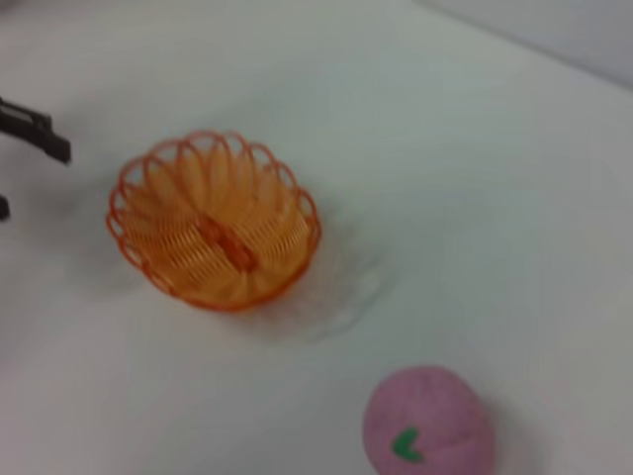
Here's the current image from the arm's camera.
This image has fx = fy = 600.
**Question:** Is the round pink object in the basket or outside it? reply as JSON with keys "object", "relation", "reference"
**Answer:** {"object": "round pink object", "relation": "outside", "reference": "basket"}

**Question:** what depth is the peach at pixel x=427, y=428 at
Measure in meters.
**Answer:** 0.281

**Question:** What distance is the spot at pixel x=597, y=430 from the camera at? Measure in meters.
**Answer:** 0.313

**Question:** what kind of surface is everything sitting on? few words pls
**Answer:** a plain white tabletop-like surface

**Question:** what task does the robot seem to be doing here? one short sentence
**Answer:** It looks like a pick-and-place task, probably putting the pink peach-like object in the orange basket.

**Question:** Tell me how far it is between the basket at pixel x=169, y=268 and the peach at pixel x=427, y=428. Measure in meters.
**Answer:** 0.210

